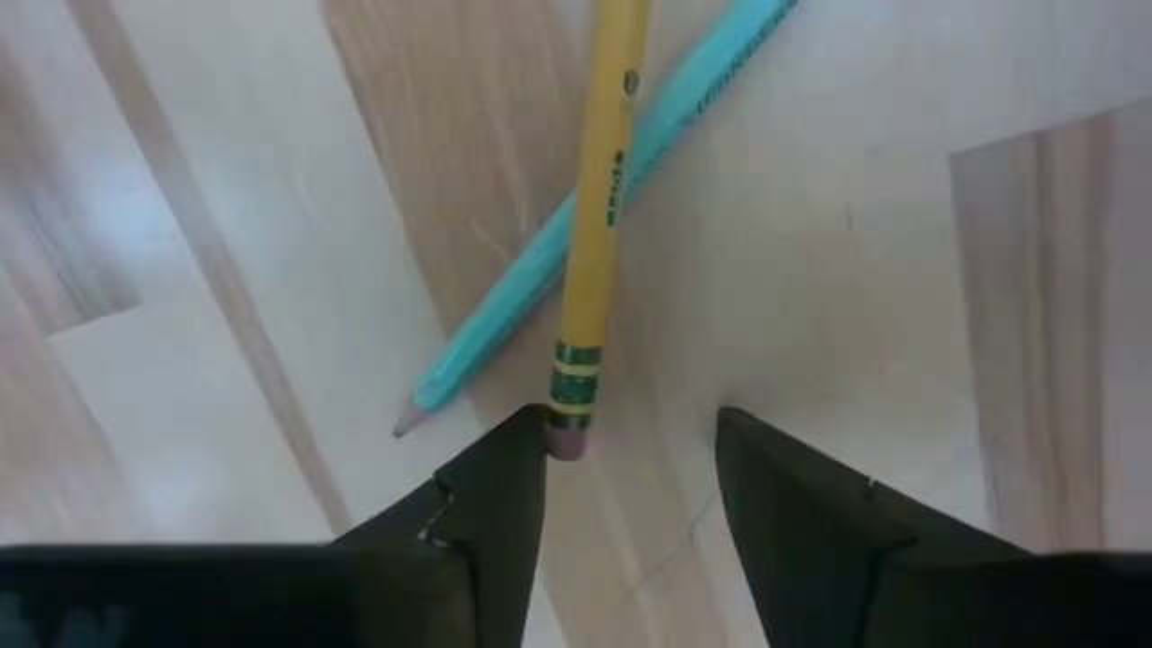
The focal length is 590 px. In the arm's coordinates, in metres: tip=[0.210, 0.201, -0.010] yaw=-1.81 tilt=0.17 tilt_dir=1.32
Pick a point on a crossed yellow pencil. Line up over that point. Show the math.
Crossed yellow pencil: pixel (594, 198)
Spot straight below the gripper: (636, 412)
Gap right in the image ~ -0.007 m
Gap up in the image ~ 0.042 m
Image right, in the arm's axes = (cos(yaw), sin(yaw)) = (cos(-1.81), sin(-1.81)) = (-0.237, -0.972)
Image up, in the arm's axes = (-sin(yaw), cos(yaw)) = (0.972, -0.237)
Move = gap right * image right + gap up * image up = -0.007 * (-0.237, -0.972) + 0.042 * (0.972, -0.237) = (0.042, -0.003) m
Goal = tip + move = (0.210, 0.201) + (0.042, -0.003) = (0.252, 0.198) m
Distance to move = sqrt(0.042**2 + (-0.003)**2) = 0.042 m
Lined up already (within 0.02 m)? 0.042 >= 0.02, so no
